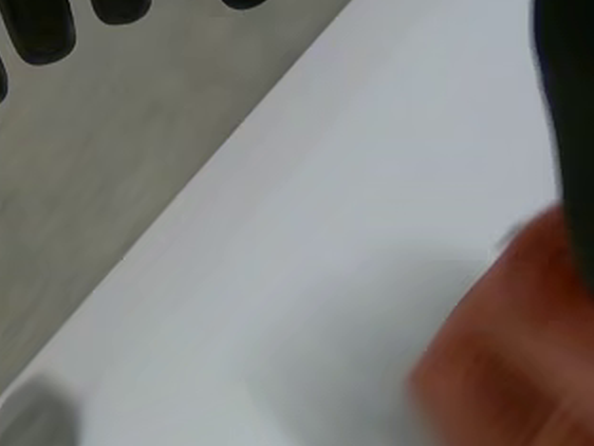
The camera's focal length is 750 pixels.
Not the pixel distance, the real one: how far is pixel (460, 8) from pixel (367, 130)? Write numbers in words.
Answer:
Ten centimetres.
Is pixel (460, 8) at less than 30 centimetres from the camera?
Answer:
No.
Let me know the depth of pixel (48, 414). Write numbers in words.
Answer:
Forty-two centimetres.
Which one's nearer, pixel (515, 107) or pixel (10, 260)?
Answer:
Pixel (515, 107).
What's the z-distance of pixel (367, 130) from the camera? Write numbers in words.
Answer:
Forty-two centimetres.
